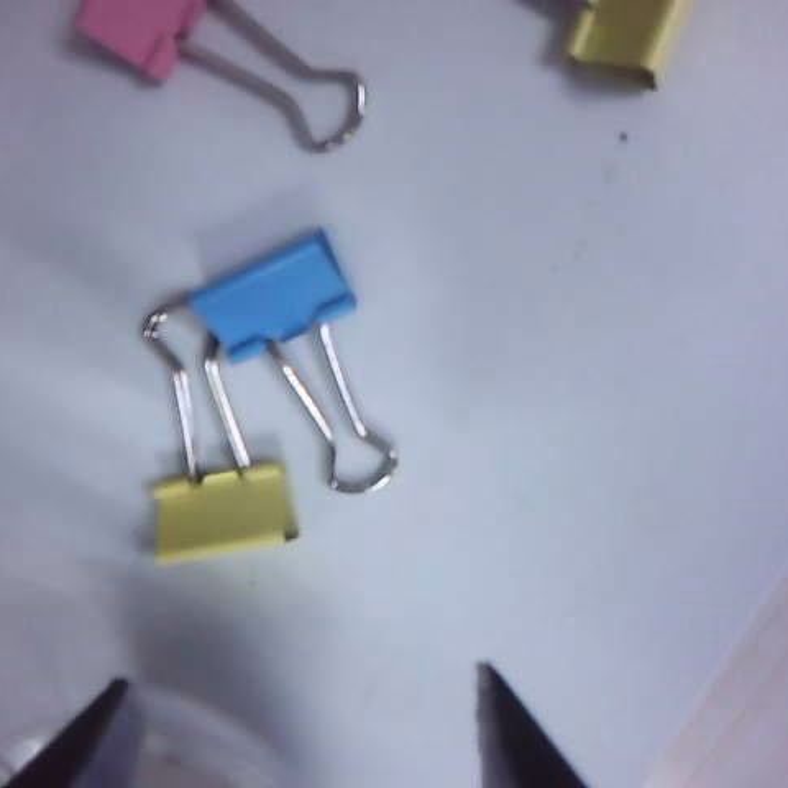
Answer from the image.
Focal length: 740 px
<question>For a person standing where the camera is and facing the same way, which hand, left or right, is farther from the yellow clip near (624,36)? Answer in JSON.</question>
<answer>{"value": "left"}</answer>
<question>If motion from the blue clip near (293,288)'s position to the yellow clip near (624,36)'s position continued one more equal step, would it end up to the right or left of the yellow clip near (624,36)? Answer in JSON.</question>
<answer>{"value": "right"}</answer>
